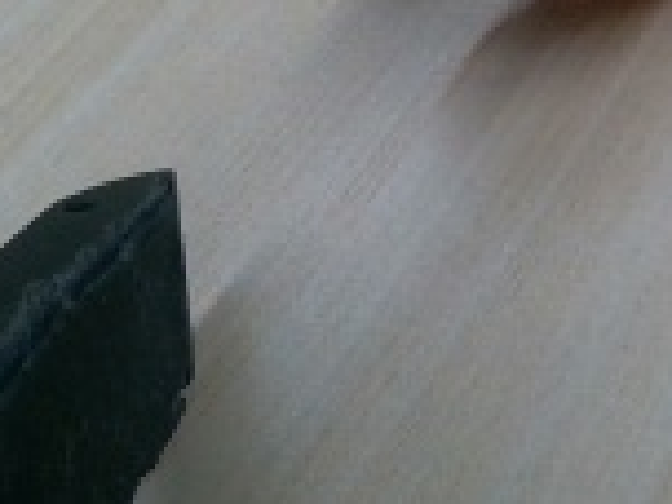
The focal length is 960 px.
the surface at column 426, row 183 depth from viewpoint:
11.4 centimetres
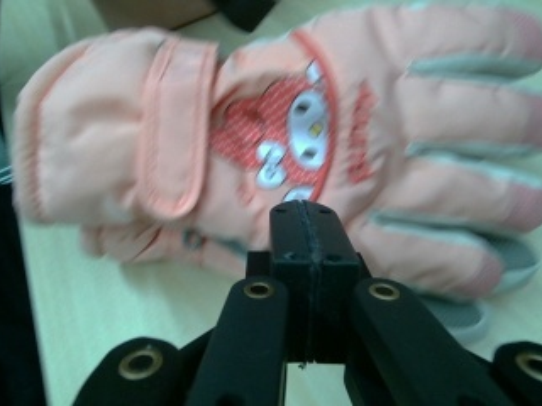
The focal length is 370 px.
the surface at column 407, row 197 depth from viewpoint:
13.7 centimetres
